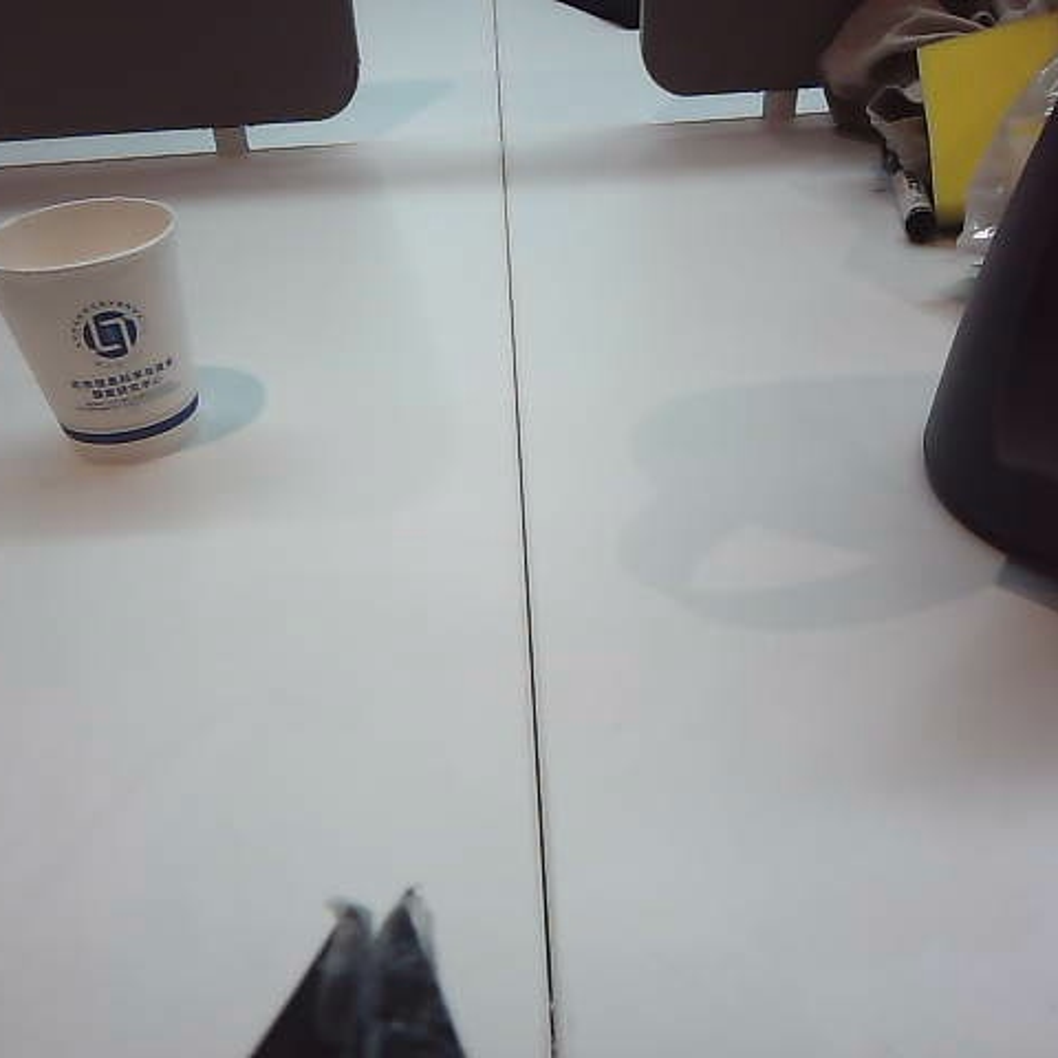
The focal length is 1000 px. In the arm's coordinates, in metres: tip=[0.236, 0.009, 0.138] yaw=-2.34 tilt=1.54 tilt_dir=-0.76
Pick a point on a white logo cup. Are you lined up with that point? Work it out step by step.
White logo cup: pixel (95, 329)
Spot straight below the gripper: below the picture
Offset right in the picture ≈ -0.136 m
Offset up in the picture ≈ 0.275 m
Picture right, in the arm's axes = (cos(yaw), sin(yaw)) = (cos(-2.34), sin(-2.34)) = (-0.696, -0.718)
Picture up, in the arm's axes = (-sin(yaw), cos(yaw)) = (0.718, -0.696)
Move = offset right × picture right + offset up × picture up = -0.136 × (-0.696, -0.718) + 0.275 × (0.718, -0.696) = (0.292, -0.094) m
Goal = tip + move = (0.236, 0.009) + (0.292, -0.094) = (0.528, -0.085) m
Distance to move = √(0.292² + (-0.094)²) = 0.307 m
Lined up (within 0.02 m)? 0.307 ≥ 0.02, so no
